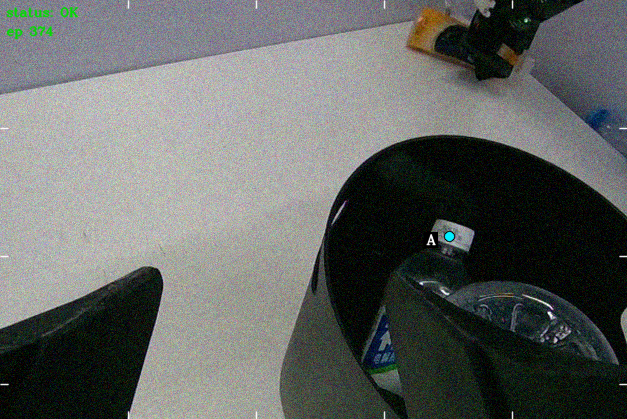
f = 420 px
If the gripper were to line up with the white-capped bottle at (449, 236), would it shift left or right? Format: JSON {"value": "right"}
